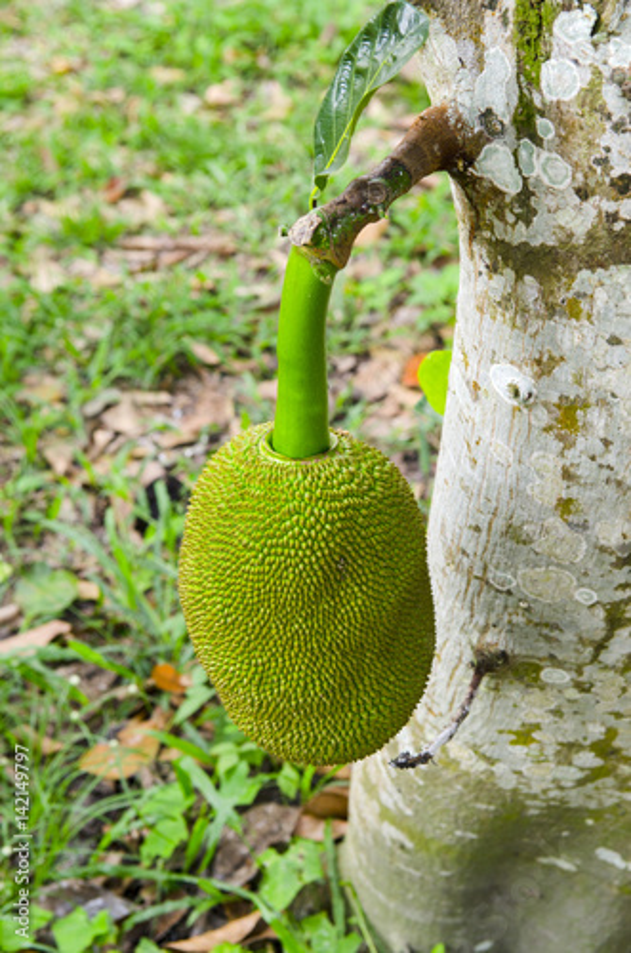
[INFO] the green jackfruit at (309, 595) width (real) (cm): 18.9
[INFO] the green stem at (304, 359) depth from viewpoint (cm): 98.3
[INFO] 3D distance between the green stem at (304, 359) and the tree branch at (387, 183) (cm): 13.9
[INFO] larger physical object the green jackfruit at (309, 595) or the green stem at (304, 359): green jackfruit
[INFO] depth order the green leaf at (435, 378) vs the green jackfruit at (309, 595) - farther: green leaf
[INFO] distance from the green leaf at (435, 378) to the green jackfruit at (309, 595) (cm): 32.6
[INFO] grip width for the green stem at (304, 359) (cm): 3.3
